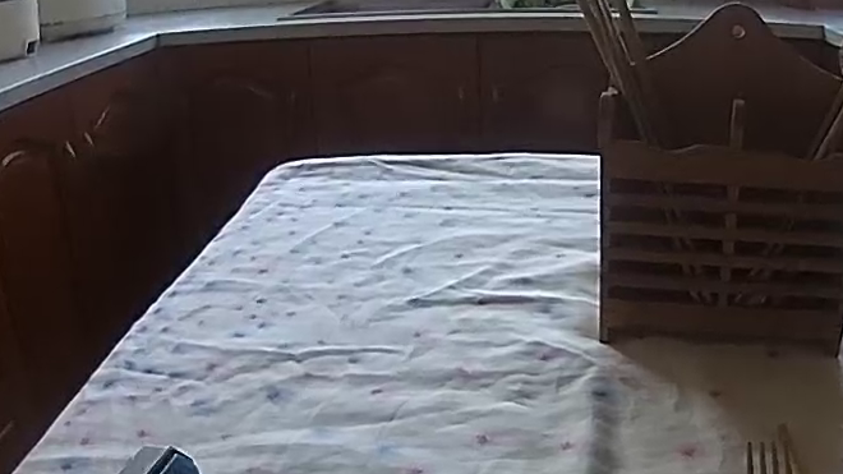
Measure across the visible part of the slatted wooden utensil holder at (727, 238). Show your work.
Physical size ≈ 19.3 cm
Edges: (725, 340), (742, 5)
Size in the image = sqrt((742 - 725)^2 + (340 - 5)^2) = 335 px
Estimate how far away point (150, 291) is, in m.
1.58
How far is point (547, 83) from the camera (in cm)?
158.2
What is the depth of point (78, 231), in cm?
128.8
